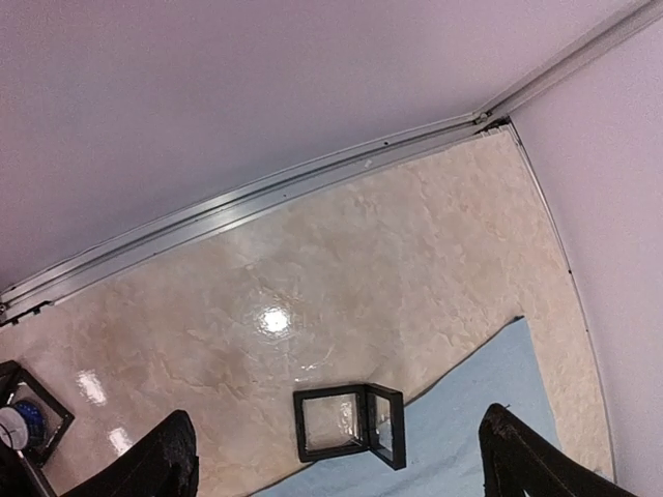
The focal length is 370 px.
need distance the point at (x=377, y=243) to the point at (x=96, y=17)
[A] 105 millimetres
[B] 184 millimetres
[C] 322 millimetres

C

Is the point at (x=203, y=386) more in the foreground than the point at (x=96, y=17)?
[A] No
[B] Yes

A

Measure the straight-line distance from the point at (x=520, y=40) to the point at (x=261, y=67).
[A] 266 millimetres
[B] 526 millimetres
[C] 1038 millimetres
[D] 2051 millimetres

A

